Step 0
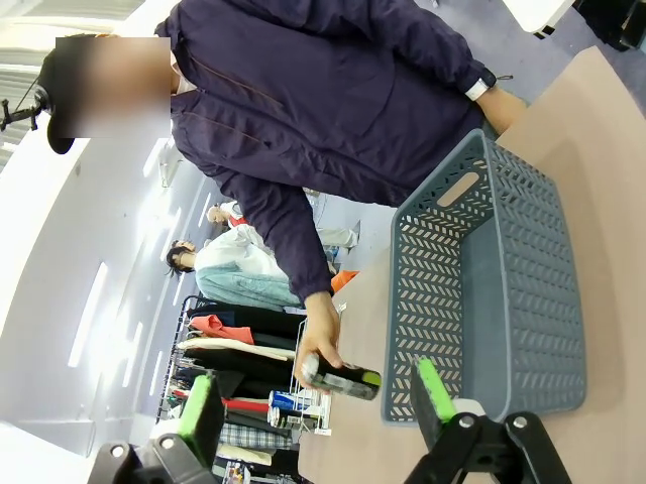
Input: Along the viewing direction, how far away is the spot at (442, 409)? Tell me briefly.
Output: Maybe 103 mm.
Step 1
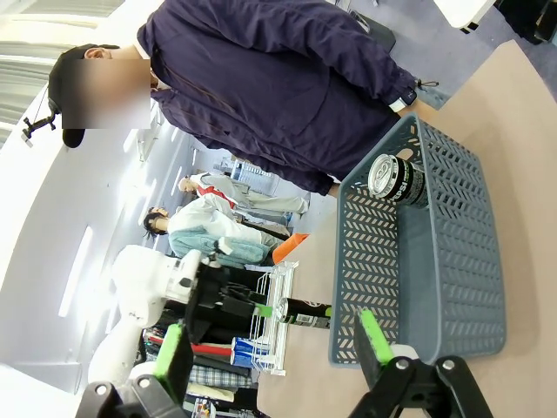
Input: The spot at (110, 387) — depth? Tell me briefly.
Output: That's 81 mm.
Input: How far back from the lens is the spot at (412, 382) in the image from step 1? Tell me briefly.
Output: Around 85 mm.
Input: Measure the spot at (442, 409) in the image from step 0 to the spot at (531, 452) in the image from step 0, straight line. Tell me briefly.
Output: About 34 mm apart.
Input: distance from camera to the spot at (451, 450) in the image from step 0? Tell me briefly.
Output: Its depth is about 82 mm.
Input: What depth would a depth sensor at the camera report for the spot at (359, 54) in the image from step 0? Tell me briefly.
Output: Depth: 487 mm.
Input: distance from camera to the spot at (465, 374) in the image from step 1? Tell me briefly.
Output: The depth is 78 mm.
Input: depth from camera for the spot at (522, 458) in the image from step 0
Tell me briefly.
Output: It's 75 mm away.
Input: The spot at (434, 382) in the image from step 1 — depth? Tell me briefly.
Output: 83 mm.
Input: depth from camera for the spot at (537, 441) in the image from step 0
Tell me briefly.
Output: Looks like 77 mm.
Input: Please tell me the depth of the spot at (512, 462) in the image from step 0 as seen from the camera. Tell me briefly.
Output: I'd estimate 81 mm.
